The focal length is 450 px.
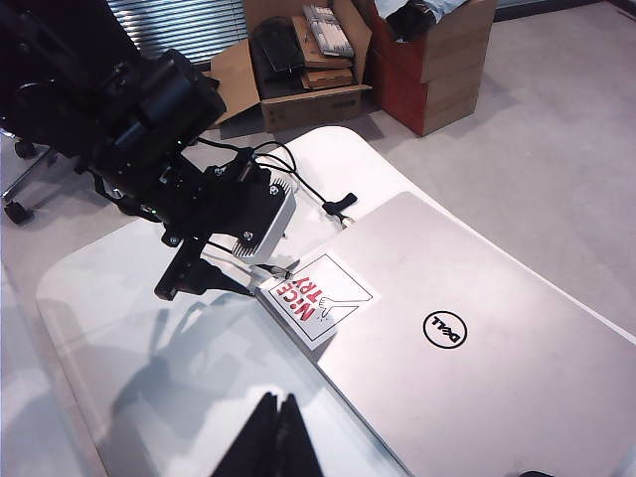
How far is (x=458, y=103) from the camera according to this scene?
1780mm

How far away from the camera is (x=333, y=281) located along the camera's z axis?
1.550 ft

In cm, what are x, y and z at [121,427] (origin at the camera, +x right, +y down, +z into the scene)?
(-17.9, 16.9, 40.3)

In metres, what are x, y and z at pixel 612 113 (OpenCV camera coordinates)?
(1.150, -0.490, 1.804)

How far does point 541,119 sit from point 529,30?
2.679 feet

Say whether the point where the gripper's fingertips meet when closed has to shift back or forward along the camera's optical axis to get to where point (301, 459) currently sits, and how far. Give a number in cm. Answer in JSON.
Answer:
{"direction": "back", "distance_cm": 1.8}

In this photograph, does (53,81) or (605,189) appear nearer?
(53,81)

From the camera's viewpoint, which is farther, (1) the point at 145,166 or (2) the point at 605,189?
(2) the point at 605,189

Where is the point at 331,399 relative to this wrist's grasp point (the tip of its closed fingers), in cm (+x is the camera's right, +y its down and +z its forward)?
(1.6, 10.9, 31.1)

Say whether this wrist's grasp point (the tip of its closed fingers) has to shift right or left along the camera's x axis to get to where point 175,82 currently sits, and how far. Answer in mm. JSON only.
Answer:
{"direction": "left", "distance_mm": 99}

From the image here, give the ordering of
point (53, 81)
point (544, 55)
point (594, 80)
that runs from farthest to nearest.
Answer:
point (544, 55) → point (594, 80) → point (53, 81)

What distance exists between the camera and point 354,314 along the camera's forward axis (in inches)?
17.48

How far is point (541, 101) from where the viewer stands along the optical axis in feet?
6.21

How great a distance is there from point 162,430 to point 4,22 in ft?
1.09

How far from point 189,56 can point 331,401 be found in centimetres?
210.3

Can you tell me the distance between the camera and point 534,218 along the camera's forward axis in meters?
1.46

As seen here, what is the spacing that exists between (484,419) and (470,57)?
1.56 meters

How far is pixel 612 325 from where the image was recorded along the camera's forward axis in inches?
16.68

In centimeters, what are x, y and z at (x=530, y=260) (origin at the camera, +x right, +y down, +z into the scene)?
(61.2, 7.1, 134.6)

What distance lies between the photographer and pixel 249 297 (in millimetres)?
487

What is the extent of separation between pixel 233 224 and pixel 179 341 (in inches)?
6.37

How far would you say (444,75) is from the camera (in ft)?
5.36

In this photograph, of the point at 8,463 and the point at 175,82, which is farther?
the point at 8,463

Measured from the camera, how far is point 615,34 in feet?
7.39

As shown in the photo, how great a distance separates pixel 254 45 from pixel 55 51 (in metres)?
1.88

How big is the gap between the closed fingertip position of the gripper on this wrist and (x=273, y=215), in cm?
27.3

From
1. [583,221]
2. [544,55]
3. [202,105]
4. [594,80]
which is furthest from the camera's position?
[544,55]
